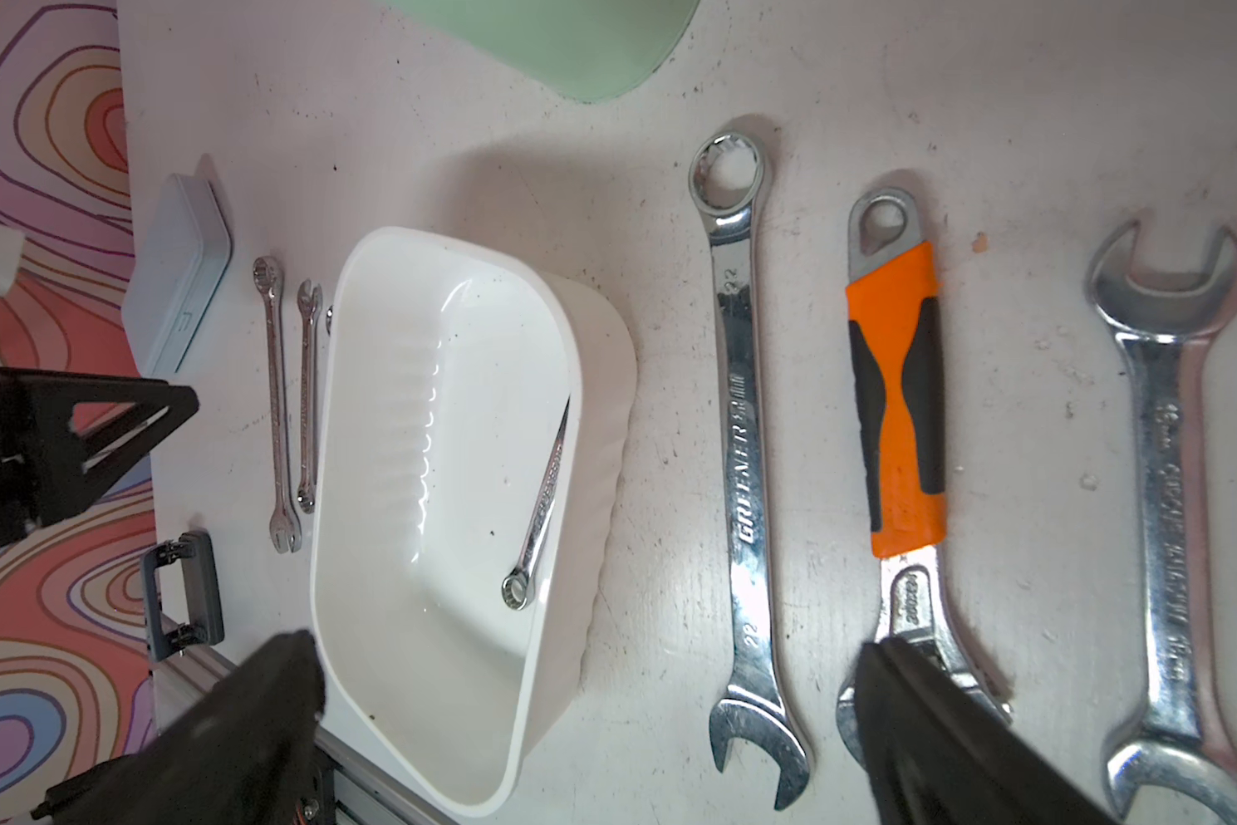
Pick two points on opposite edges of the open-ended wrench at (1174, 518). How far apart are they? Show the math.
Actual span: about 14.1 cm
Endpoints: (1164, 289), (1188, 795)
Span in pixels = sqrt((1188 - 1164)^2 + (795 - 289)^2) = 507 px
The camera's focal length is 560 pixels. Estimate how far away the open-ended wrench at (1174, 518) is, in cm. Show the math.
Depth = focal length * actual span / span in pixels = 560 * 14.1 / 507 = 15.6 cm
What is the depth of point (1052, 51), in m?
0.18
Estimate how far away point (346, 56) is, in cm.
38.6
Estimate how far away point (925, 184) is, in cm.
19.8
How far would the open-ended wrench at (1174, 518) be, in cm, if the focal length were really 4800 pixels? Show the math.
Depth = focal length * actual span / span in pixels = 4800 * 14.1 / 507 = 133.5 cm
